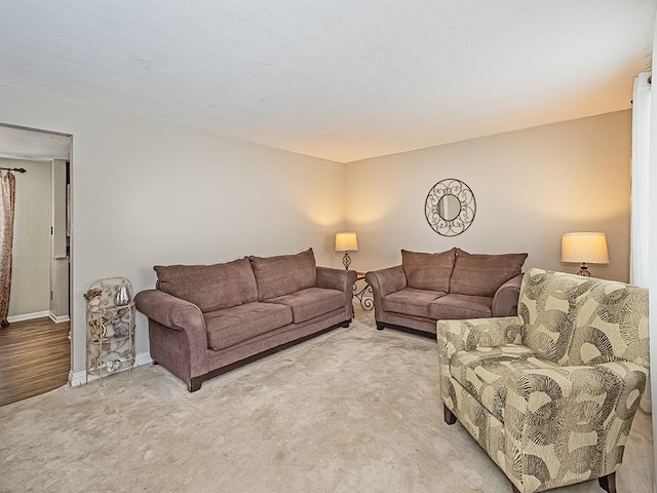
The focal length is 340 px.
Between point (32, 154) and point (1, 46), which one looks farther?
point (32, 154)

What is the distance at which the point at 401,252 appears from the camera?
470 centimetres

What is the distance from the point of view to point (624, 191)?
3.40 m

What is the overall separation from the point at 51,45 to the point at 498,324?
327cm

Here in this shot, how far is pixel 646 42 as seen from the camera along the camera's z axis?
82.6 inches

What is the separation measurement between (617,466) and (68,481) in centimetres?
266

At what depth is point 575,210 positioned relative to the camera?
368 centimetres

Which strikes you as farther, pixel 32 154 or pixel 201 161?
pixel 32 154

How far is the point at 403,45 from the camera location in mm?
2070

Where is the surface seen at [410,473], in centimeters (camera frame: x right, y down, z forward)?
(42, 117, 173)

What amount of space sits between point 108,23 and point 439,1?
5.66 feet

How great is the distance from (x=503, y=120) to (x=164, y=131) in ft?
11.7

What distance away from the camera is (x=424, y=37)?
198cm

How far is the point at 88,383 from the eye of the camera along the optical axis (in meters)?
2.83

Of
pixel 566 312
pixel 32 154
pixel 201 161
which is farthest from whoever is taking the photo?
pixel 32 154

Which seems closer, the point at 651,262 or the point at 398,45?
the point at 651,262

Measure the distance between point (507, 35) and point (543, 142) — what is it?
2323 mm

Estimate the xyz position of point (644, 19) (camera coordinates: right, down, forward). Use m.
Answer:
(1.75, -1.26, 1.86)

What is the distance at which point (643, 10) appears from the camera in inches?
70.3

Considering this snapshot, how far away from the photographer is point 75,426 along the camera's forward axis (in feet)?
7.19

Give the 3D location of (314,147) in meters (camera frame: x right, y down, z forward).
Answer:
(-0.19, -1.36, 4.59)

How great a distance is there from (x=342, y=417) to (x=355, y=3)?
2.42 metres

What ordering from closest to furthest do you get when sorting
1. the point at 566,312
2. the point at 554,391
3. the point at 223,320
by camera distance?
the point at 554,391 → the point at 566,312 → the point at 223,320
